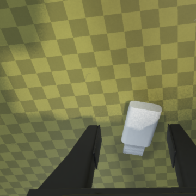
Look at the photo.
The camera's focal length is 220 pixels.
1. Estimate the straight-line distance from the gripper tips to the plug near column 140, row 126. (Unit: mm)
Around 7mm, I'd say.
